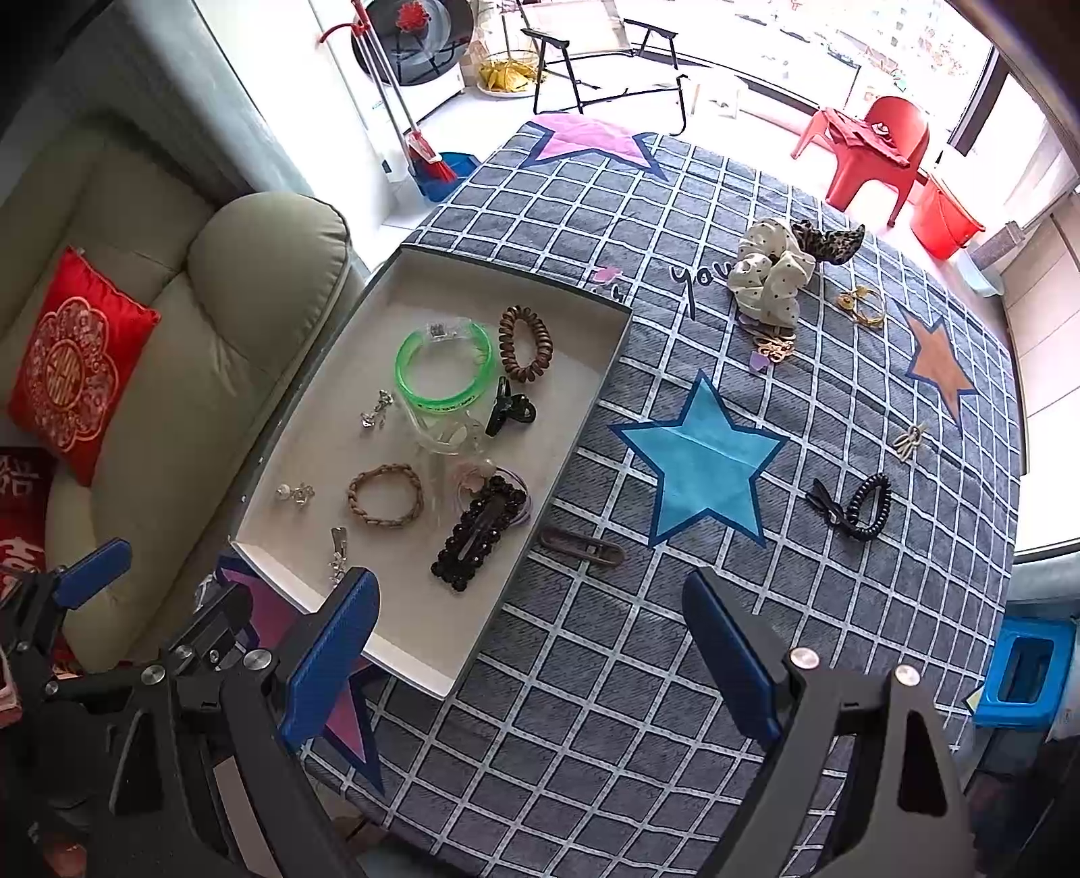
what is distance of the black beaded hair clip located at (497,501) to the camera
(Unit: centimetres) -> Approximately 27.9 cm
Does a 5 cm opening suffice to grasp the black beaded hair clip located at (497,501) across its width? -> Yes
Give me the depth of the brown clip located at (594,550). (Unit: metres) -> Approximately 0.272 m
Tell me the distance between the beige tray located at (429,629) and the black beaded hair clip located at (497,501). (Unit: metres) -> Approximately 0.103 m
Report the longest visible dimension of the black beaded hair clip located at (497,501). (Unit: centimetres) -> Approximately 8.0 cm
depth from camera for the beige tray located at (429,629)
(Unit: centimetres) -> Approximately 26.7 cm
